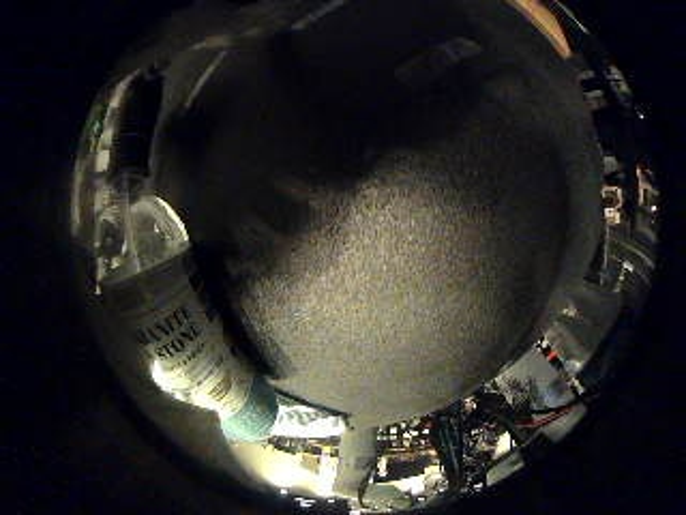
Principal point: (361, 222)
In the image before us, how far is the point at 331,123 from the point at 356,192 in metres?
0.03

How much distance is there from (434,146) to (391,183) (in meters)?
0.02

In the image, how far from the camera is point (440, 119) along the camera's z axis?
0.156ft

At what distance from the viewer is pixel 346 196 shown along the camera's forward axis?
0.176ft

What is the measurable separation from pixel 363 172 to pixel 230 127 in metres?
0.05

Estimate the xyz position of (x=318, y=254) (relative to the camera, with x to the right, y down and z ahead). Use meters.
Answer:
(-0.017, 0.014, 0.058)

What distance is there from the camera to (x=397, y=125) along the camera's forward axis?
1.93 inches

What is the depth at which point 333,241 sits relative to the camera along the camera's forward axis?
57 mm

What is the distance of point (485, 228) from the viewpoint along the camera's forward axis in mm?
43

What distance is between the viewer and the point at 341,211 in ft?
0.18

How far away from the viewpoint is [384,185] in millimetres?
52

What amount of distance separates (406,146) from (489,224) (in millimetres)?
37

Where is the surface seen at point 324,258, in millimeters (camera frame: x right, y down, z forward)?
(-15, 15, 58)

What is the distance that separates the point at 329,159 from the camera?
0.173 feet

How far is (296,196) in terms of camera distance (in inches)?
2.19

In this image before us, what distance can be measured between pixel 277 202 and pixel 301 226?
0.01m

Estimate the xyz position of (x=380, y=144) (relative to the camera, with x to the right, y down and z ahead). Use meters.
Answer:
(0.005, -0.024, 0.051)
